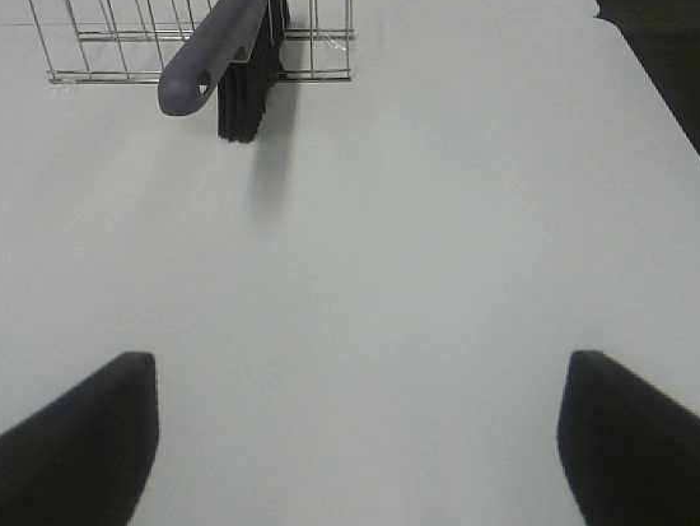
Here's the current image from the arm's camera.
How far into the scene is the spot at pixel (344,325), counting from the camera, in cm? The spot at pixel (344,325) sits about 43.3 cm away.
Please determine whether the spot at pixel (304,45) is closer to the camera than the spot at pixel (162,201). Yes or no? no
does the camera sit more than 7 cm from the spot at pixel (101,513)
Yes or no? yes
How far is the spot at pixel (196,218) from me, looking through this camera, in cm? Roughly 50.4 cm from the viewpoint.
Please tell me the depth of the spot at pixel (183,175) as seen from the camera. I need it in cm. It's roughly 53.8 cm from the lens.
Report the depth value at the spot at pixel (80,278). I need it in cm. It's about 46.4 cm away.
